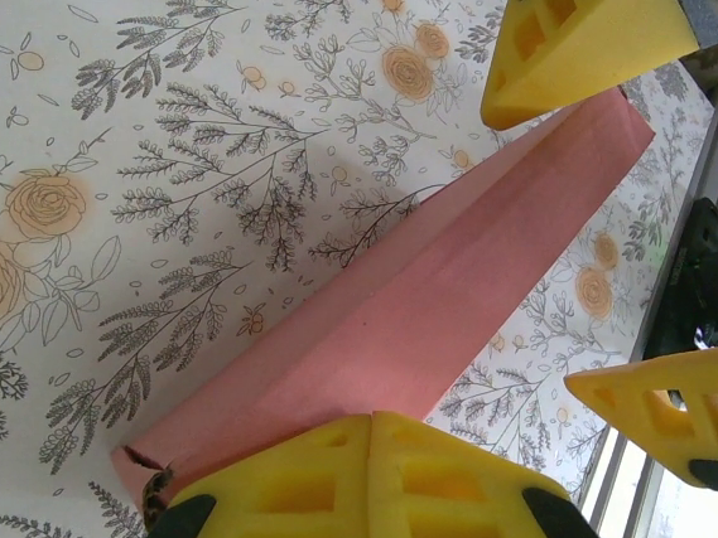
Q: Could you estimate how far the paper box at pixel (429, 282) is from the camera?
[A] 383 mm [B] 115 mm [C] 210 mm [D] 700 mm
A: [B]
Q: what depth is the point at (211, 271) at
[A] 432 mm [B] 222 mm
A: [B]
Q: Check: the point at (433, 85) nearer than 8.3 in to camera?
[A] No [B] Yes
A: [A]
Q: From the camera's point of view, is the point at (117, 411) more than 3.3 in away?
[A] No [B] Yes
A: [B]
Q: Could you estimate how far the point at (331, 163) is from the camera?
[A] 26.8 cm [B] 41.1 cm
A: [A]
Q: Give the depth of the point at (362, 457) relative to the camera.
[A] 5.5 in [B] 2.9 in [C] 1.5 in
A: [B]
